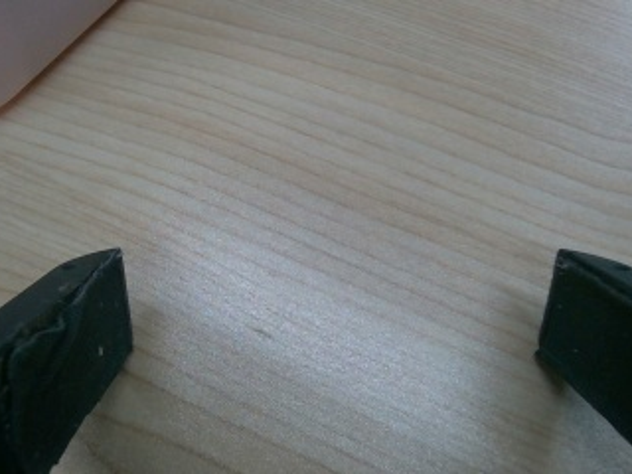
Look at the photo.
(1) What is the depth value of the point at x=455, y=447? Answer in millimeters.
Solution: Roughly 92 millimeters.
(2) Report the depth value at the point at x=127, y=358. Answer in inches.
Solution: The point at x=127, y=358 sits about 3.7 inches away.
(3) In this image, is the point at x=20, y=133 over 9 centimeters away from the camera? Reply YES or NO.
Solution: YES
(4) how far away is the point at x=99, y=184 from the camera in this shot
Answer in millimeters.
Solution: About 114 millimeters.
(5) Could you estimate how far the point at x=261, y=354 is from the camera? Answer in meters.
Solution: It's about 0.098 meters away.
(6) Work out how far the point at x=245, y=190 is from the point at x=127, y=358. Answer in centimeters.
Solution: About 5.1 centimeters.
